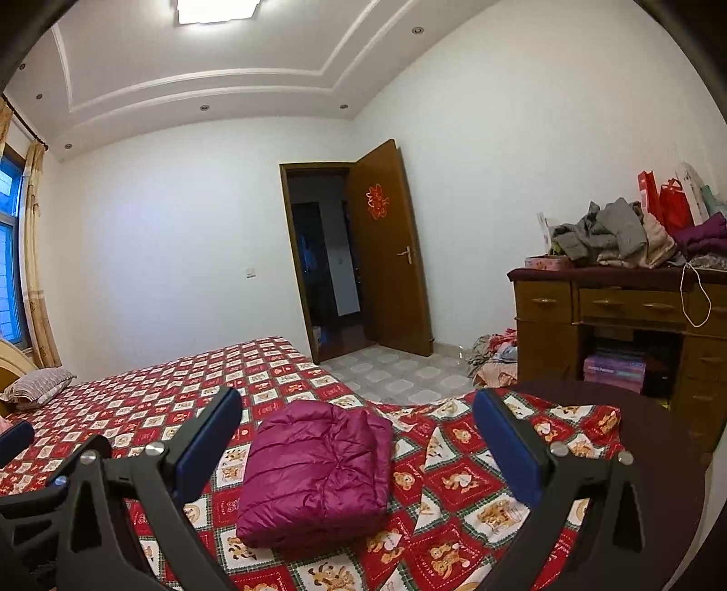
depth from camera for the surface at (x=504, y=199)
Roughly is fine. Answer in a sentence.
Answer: The camera is 5 ft from the surface at (x=504, y=199).
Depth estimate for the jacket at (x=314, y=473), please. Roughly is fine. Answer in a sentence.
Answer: The camera is 1 ft from the jacket at (x=314, y=473).
